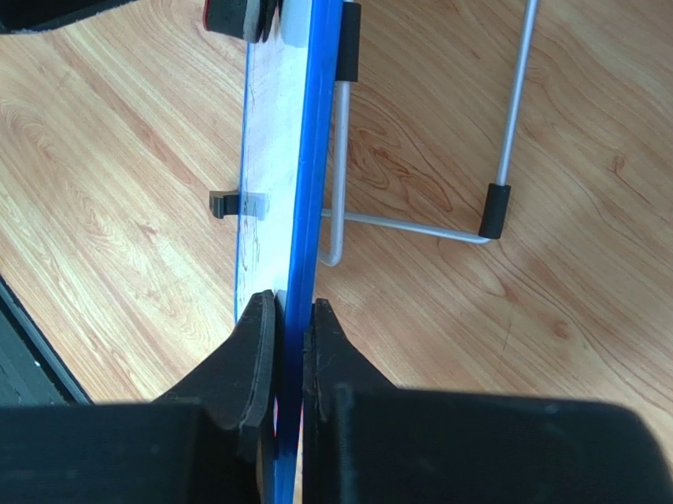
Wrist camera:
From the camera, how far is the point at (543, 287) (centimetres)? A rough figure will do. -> 26 cm
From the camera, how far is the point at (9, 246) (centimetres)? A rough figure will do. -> 49 cm
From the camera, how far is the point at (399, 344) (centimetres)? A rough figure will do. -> 31 cm
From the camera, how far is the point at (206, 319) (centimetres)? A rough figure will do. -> 38 cm
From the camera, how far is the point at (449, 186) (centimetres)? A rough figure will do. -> 28 cm
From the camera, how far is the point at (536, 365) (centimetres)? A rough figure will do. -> 27 cm
